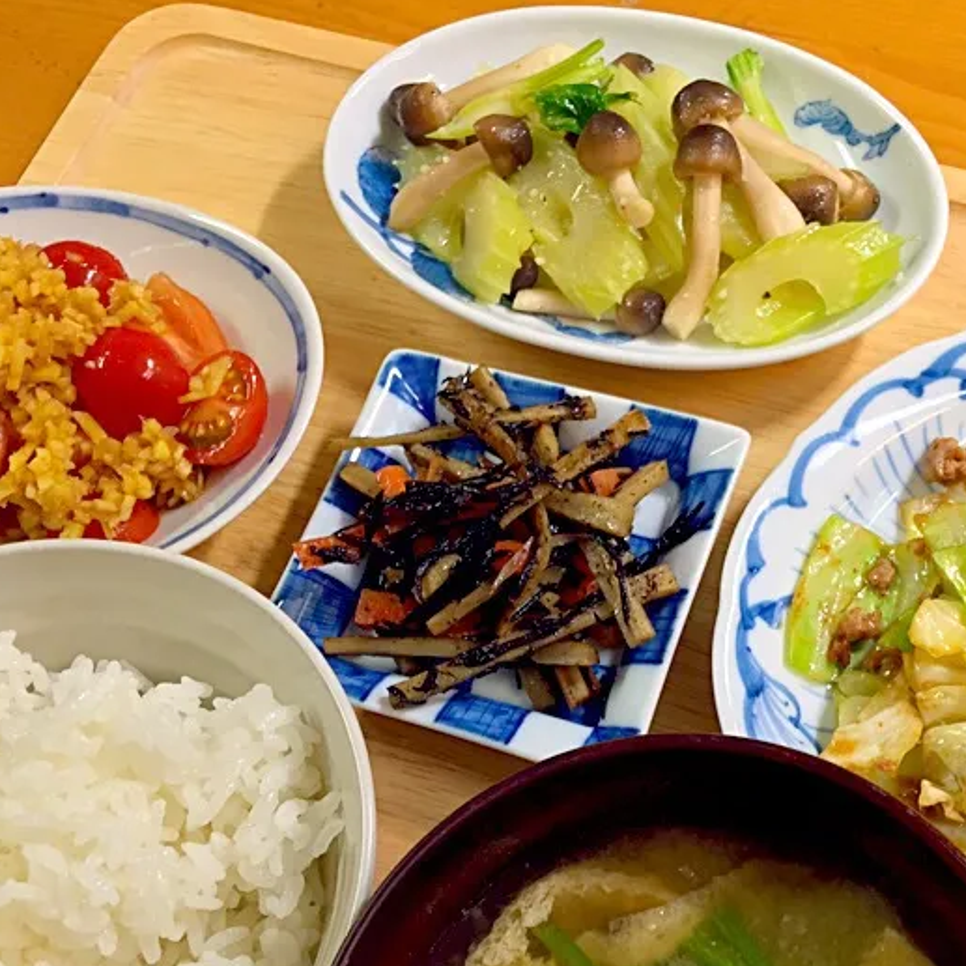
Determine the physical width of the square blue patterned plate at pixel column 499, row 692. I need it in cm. roughly 9.6 cm
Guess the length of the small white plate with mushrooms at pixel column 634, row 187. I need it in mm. I make the small white plate with mushrooms at pixel column 634, row 187 about 170 mm.
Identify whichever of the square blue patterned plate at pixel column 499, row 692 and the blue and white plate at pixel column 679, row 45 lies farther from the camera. Farther: the blue and white plate
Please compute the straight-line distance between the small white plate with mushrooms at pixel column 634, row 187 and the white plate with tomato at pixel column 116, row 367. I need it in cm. 14.4 cm or so.
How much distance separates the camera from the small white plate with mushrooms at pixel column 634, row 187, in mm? Approximately 435 mm.
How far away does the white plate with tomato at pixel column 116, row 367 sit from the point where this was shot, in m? I'd estimate 0.395 m.
